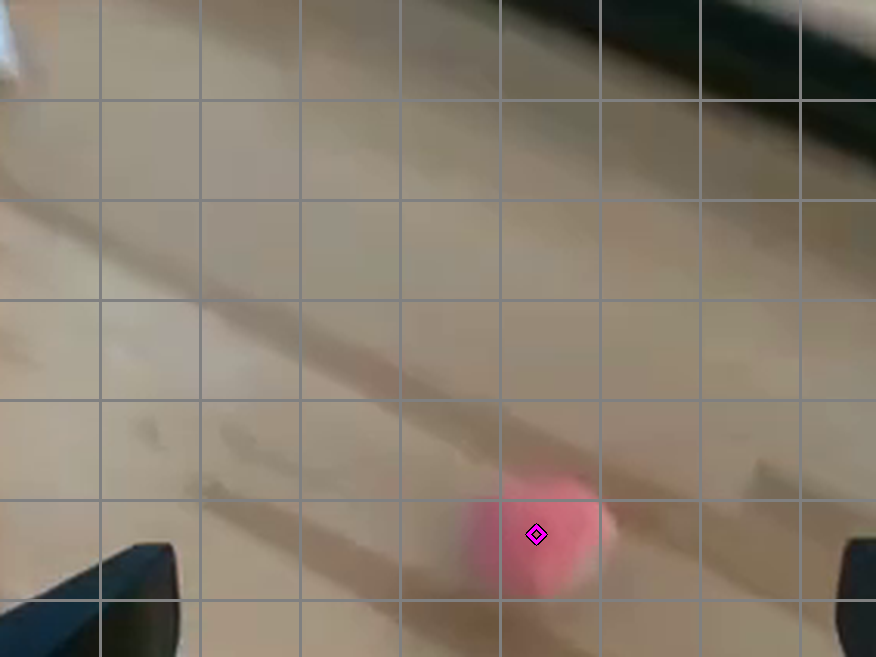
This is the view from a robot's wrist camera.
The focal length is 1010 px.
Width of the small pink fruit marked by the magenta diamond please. 1.3 inches.
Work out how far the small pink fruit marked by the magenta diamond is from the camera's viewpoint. 8.9 inches.
